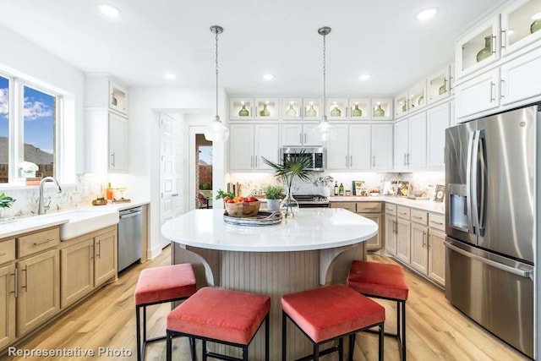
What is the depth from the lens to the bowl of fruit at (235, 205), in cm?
198.0
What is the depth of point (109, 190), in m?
3.971
